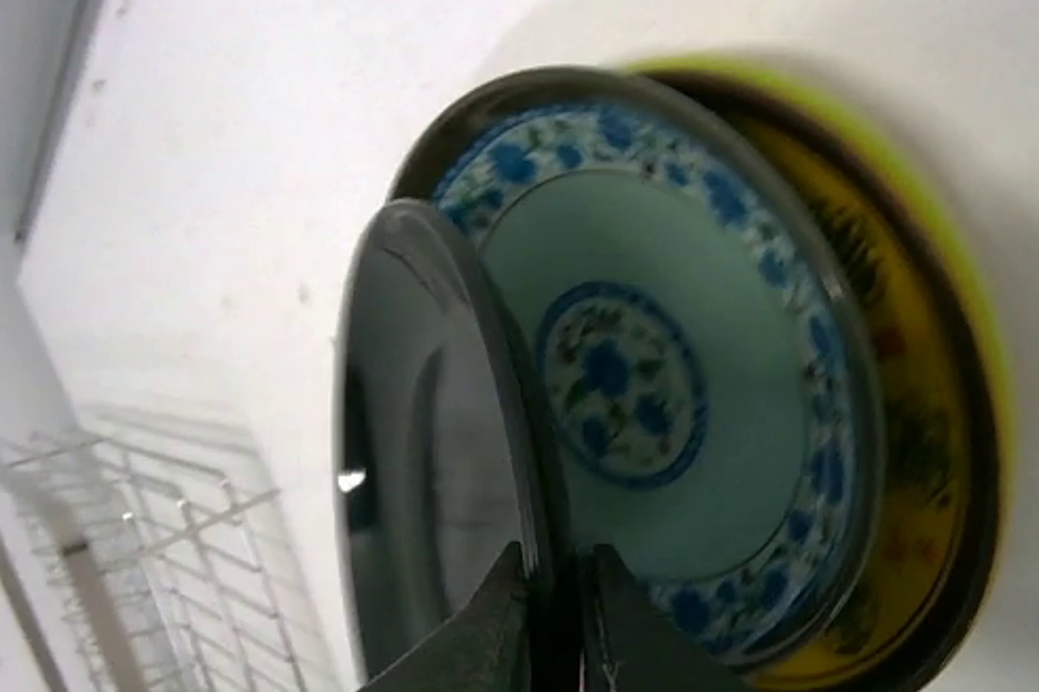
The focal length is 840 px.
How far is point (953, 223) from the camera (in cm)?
15.6
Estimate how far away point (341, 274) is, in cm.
33.1
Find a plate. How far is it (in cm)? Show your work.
Pixel: (673, 293)
Endpoints: (534, 69), (822, 626)
Span in the image = sqrt((822 - 534)**2 + (626 - 69)**2) = 627 px
Physical span ~ 13.4 cm
Distance = focal length * physical span / span in the image = 840 * 13.4 / 627 = 18.0 cm
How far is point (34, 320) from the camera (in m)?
0.773
